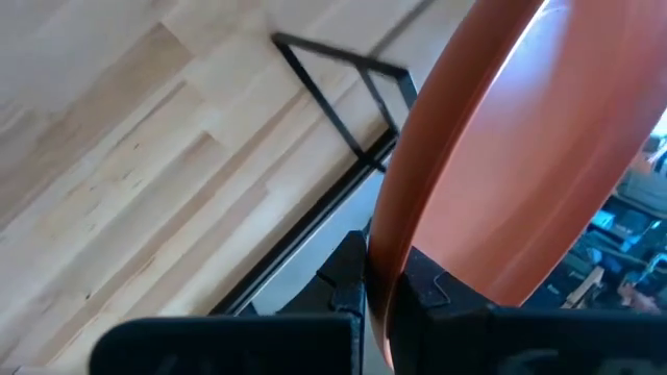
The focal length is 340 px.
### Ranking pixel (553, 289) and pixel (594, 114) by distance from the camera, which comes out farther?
pixel (553, 289)

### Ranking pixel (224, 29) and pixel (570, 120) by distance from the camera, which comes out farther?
pixel (224, 29)

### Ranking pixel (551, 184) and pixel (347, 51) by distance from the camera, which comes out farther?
pixel (347, 51)

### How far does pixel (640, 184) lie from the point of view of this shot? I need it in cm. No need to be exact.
372 centimeters

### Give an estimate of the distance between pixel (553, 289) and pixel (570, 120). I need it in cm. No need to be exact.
309 centimeters

